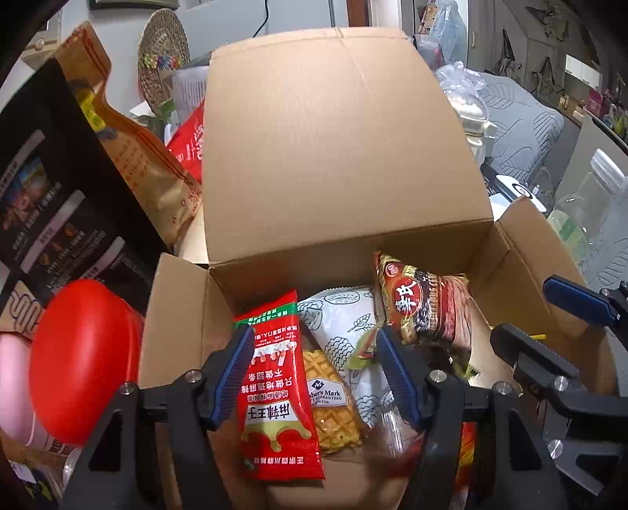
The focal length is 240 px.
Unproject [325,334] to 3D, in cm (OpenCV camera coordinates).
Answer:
(0.8, 4.5, 15.2)

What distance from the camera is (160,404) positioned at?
6.1 centimetres

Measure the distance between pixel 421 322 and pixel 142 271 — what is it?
19.8cm

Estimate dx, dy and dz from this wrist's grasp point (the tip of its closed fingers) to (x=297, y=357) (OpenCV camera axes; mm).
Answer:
(-10, 25, 19)

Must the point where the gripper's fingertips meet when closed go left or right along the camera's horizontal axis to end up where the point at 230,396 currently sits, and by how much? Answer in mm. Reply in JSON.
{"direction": "left", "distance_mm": 31}

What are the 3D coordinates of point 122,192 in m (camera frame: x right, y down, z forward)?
(-0.125, -0.048, 0.116)

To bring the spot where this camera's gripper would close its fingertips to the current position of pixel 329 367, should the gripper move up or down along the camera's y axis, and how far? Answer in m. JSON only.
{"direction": "down", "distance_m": 0.036}

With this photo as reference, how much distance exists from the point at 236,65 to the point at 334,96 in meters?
0.11

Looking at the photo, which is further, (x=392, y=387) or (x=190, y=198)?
(x=190, y=198)

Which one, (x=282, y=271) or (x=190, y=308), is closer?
(x=190, y=308)

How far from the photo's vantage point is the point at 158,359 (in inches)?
3.71

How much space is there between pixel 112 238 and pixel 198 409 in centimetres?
13.6

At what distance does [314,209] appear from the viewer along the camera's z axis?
15.7cm

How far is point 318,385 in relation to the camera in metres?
0.15

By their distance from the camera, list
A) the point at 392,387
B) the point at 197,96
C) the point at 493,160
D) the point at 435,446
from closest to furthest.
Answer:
the point at 435,446, the point at 392,387, the point at 197,96, the point at 493,160

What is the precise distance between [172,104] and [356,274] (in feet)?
1.31

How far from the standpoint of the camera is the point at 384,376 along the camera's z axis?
130mm

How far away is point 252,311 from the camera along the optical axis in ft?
0.60

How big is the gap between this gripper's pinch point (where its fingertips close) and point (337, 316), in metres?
0.03

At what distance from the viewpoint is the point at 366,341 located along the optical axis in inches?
5.29

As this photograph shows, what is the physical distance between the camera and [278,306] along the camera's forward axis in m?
0.18

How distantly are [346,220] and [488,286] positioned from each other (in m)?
0.15

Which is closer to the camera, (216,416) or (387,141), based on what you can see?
(216,416)

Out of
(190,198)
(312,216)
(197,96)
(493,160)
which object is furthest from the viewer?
(493,160)

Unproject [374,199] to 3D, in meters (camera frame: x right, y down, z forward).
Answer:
(0.042, -0.045, 0.157)

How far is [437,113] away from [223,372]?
0.24 m

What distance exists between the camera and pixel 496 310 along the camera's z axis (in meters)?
0.17
